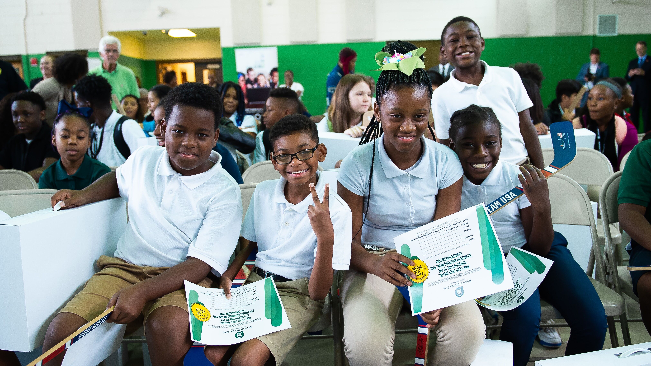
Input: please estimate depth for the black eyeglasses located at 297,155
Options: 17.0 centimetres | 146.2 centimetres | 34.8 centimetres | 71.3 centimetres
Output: 146.2 centimetres
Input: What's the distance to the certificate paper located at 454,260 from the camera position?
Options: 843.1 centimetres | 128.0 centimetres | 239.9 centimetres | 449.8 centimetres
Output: 128.0 centimetres
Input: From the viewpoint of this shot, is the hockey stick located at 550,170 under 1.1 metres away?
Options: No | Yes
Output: No
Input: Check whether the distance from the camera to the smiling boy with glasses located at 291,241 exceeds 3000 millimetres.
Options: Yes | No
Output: No
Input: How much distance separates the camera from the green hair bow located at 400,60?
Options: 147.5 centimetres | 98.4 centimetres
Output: 147.5 centimetres
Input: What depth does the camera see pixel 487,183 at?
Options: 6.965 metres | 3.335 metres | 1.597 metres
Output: 1.597 metres
